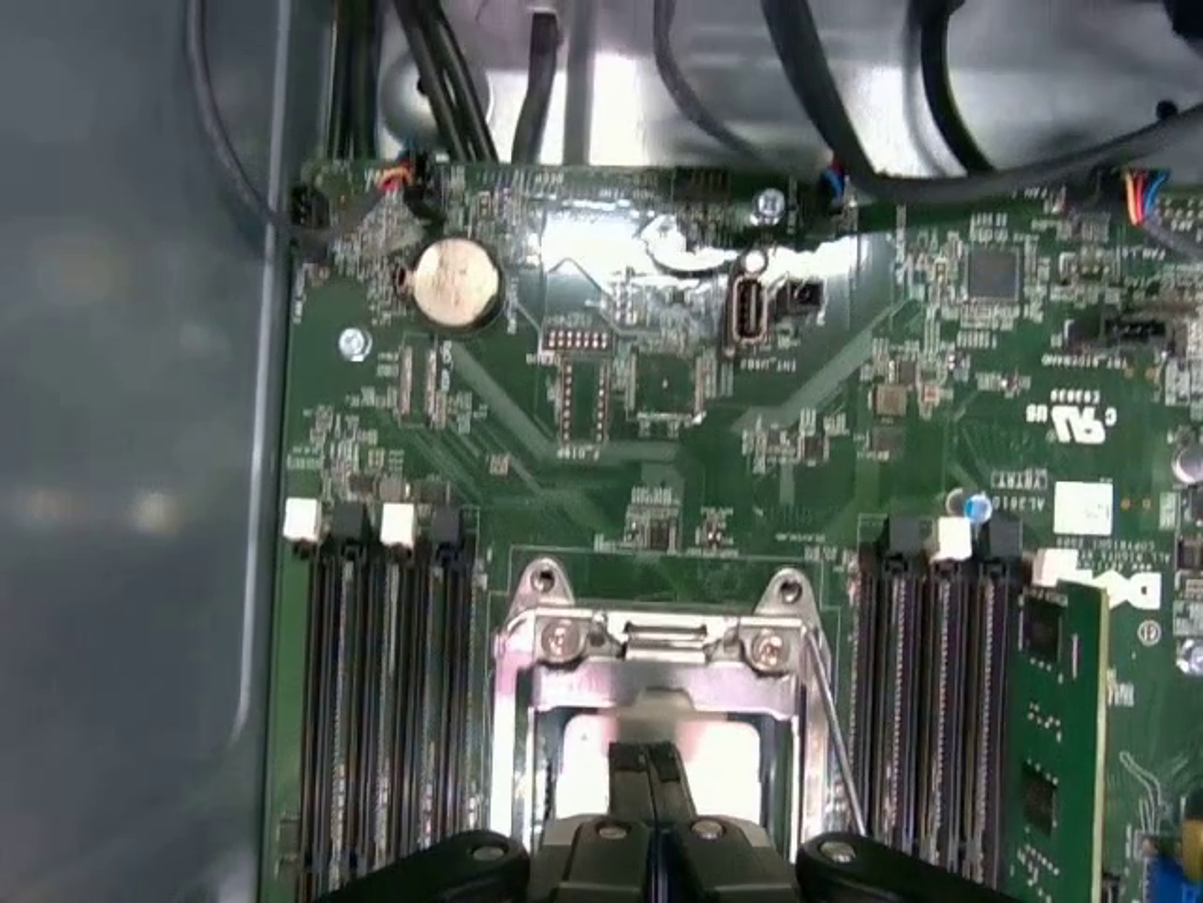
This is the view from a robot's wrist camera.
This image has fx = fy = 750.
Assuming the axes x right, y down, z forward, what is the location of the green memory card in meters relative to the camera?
(0.090, 0.058, 0.147)
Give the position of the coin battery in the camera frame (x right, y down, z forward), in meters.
(-0.033, -0.039, 0.166)
